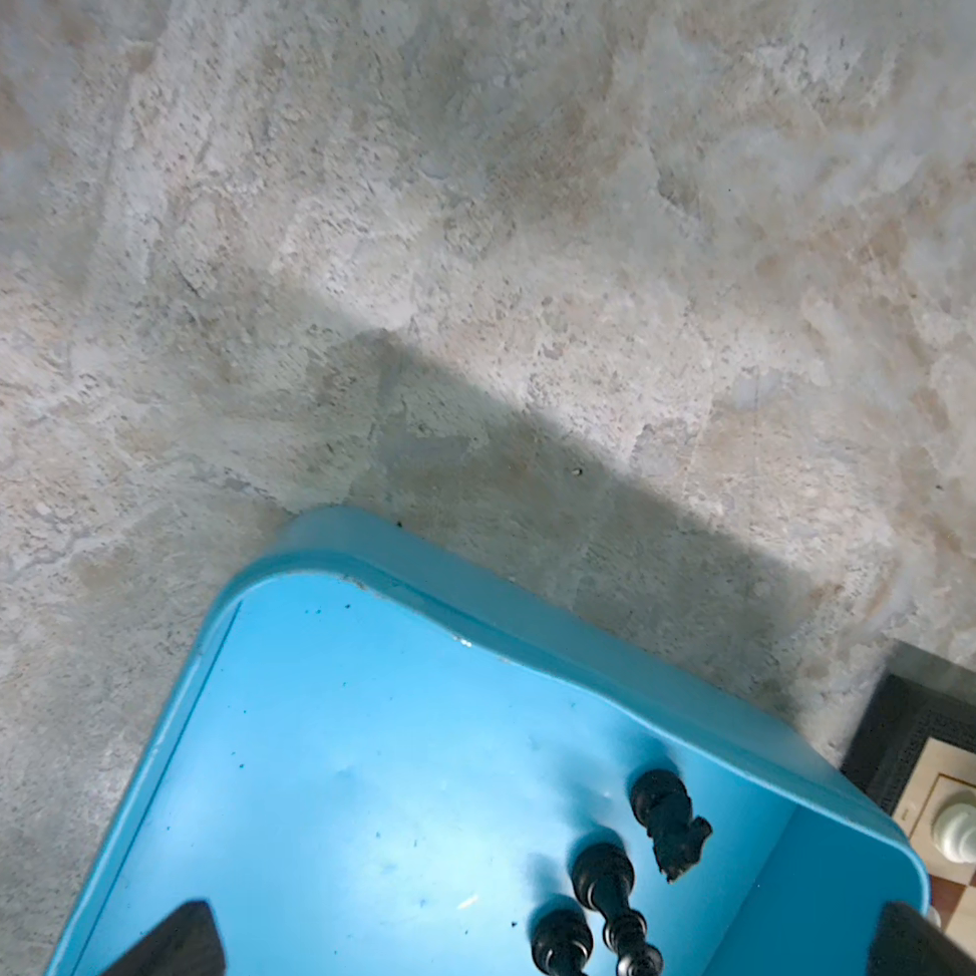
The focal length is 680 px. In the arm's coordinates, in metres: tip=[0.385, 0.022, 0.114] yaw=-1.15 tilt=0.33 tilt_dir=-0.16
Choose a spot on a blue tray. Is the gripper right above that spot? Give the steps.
Blue tray: at (406, 732)
Going straight down, the gripper lands at: (469, 665)
Error right in the image ≈ -0.019 m
Error up in the image ≈ -0.017 m
Image right, in the arm's axes = (cos(yaw), sin(yaw)) = (cos(-1.15), sin(-1.15)) = (0.408, -0.913)
Image up, in the arm's axes = (-sin(yaw), cos(yaw)) = (0.913, 0.408)
Move = error right × image right + error up × image up = -0.019 × (0.408, -0.913) + (-0.017) × (0.913, 0.408) = (-0.023, 0.010) m
Goal = tip + move = (0.385, 0.022) + (-0.023, 0.010) = (0.362, 0.032) m
Distance to move = √((-0.023)² + 0.010²) = 0.025 m
Lined up (within 0.02 m)? 0.025 ≥ 0.02, so no
